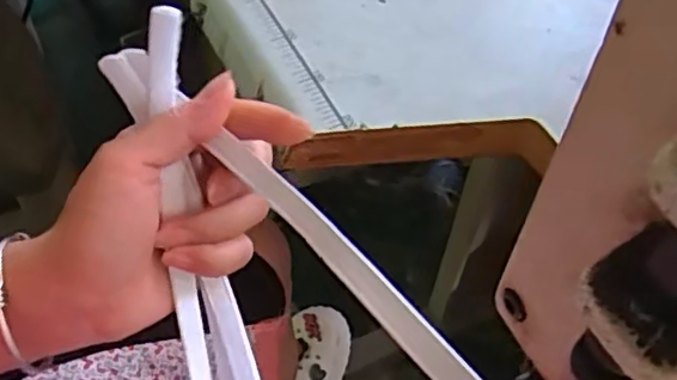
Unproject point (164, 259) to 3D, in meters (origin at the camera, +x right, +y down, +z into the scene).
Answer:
(-0.081, 0.033, 0.328)

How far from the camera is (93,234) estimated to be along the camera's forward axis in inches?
11.78

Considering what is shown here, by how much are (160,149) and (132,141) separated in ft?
0.042

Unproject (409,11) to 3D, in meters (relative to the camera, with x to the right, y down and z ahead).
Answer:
(0.053, -0.137, 0.574)

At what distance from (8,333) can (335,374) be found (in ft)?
2.422

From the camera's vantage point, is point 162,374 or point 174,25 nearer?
point 174,25

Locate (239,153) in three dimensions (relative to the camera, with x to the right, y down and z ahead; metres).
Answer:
(-0.043, -0.016, 0.312)

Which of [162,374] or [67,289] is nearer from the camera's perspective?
[67,289]

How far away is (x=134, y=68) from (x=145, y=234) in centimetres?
7.3

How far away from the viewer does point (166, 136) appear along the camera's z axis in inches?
12.12

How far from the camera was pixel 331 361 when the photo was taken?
3.292 ft

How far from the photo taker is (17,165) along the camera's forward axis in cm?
84.7

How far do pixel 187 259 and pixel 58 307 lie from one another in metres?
0.061

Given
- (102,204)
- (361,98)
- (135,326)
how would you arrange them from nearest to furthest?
(102,204) → (135,326) → (361,98)

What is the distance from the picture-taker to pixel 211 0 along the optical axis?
22.99 inches

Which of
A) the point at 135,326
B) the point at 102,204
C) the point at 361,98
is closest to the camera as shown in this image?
the point at 102,204

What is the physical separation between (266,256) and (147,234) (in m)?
0.323

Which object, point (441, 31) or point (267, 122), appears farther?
point (441, 31)

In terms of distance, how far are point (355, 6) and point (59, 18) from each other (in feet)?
4.079

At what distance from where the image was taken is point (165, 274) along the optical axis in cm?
33.2

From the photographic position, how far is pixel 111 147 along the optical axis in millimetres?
304

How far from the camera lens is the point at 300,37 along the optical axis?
549mm

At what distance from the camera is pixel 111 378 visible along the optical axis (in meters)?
0.512
